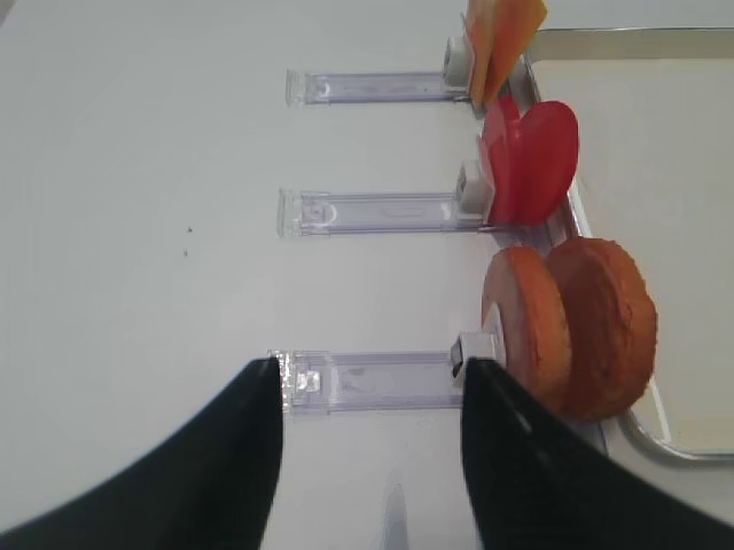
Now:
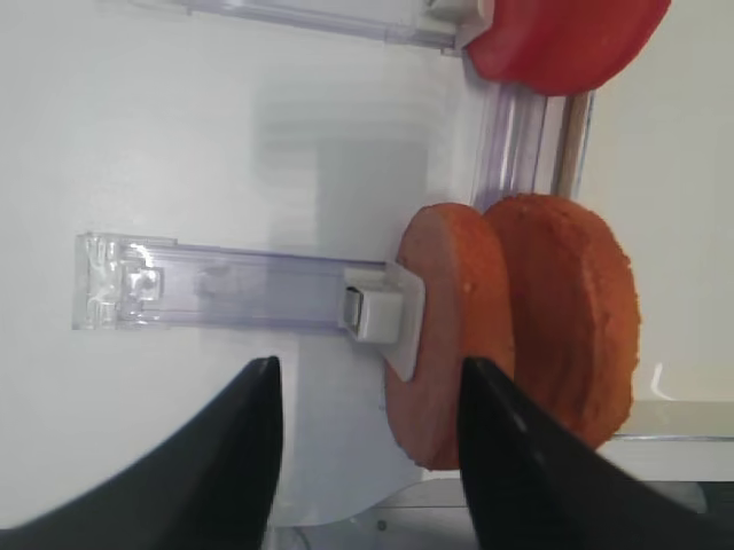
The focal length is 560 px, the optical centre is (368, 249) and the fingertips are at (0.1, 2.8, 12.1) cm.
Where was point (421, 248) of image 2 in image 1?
[494, 284]
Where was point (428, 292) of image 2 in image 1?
[502, 311]
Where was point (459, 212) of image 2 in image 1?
[517, 250]
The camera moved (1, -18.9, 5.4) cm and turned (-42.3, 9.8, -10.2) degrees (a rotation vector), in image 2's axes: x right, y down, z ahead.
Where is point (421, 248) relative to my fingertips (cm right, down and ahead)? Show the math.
Match in image 1: (494, 284)
Lens distortion: small
Corrected for the turn = (494, 284) rotated by (42.3, -9.8, 10.2) degrees = (445, -171)
Disparity in y = -171 − 248 = -419 px
Pixels from centre = -171 − 249 = -420 px
Depth = (focal length × move down − pixels from centre × move ahead) ÷ disparity = (560 × (-18.9) − (-420) × 5.4) ÷ (-419) = (-10584 − (-2268)) ÷ (-419) = -8316 ÷ (-419) = 19.8 cm
Right of the camera = (x − centre x) × depth ÷ focal length = (421 − 368) × 19.8 ÷ 560 = 1.9 cm
Down from the camera = (y − centre y) × depth ÷ focal length = (248 − 249) × 19.8 ÷ 560 = 0.0 cm
Offset = (right, down, depth) − fingertips = (1.9, 0.0, 19.8) − (0.1, 2.8, 12.1) = (1.8, -2.8, 7.7) cm
Between the fingers? no
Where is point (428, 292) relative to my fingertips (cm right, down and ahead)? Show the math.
Match in image 1: (502, 311)
Lens distortion: small
Corrected for the turn = (502, 311) rotated by (42.3, -9.8, 10.2) degrees = (444, -130)
Disparity in y = -130 − 292 = -422 px
Pixels from centre = -130 − 249 = -379 px
Depth = (focal length × move down − pixels from centre × move ahead) ÷ disparity = (560 × (-18.9) − (-379) × 5.4) ÷ (-422) = (-10584 − (-2046.6)) ÷ (-422) = -8537.4 ÷ (-422) = 20.2 cm
Right of the camera = (x − centre x) × depth ÷ focal length = (428 − 368) × 20.2 ÷ 560 = 2.2 cm
Down from the camera = (y − centre y) × depth ÷ focal length = (292 − 249) × 20.2 ÷ 560 = 1.6 cm
Offset = (right, down, depth) − fingertips = (2.2, 1.6, 20.2) − (0.1, 2.8, 12.1) = (2.1, -1.2, 8.1) cm
Between the fingers? no
